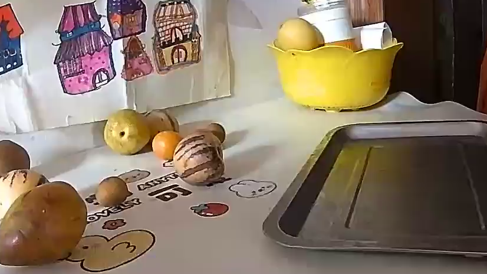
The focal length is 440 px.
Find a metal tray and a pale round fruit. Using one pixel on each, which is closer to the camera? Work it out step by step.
Metal tray: at (392, 188), depth ≈ 36.5 cm
Pale round fruit: at (127, 134), depth ≈ 48.8 cm
Depths: 36.5 < 48.8
Closer to the camera: metal tray
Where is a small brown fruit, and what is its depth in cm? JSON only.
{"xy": [3, 158], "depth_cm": 41.2}
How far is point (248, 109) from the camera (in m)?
0.688
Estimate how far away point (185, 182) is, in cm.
40.8
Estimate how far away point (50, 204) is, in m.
0.271
